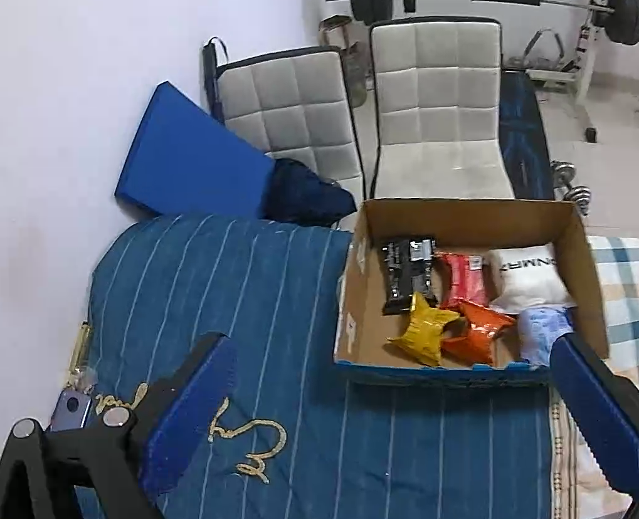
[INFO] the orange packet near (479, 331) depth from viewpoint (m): 0.46
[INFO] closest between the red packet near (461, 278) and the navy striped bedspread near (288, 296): red packet
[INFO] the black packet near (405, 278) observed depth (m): 0.55
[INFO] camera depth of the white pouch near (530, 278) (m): 0.47
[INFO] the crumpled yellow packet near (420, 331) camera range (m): 0.48
